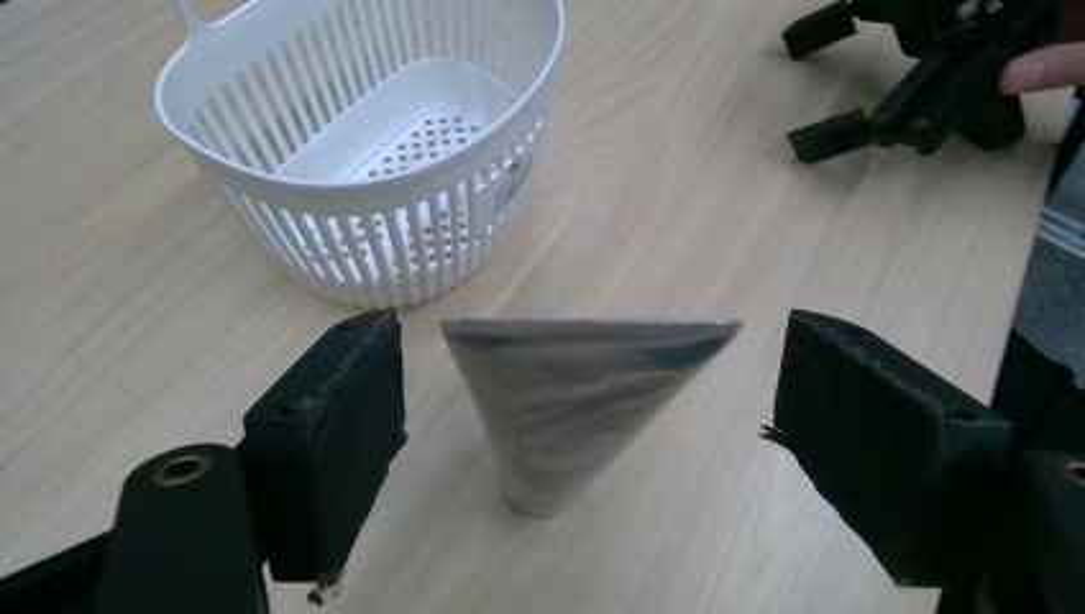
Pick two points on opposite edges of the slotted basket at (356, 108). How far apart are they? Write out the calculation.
Physical span ≈ 12.8 cm
Opposite edges: (193, 154), (538, 154)
Span in the image = 538 - 193 = 345 px
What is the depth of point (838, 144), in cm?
30.8
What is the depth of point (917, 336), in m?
0.283
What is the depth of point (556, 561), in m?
0.221
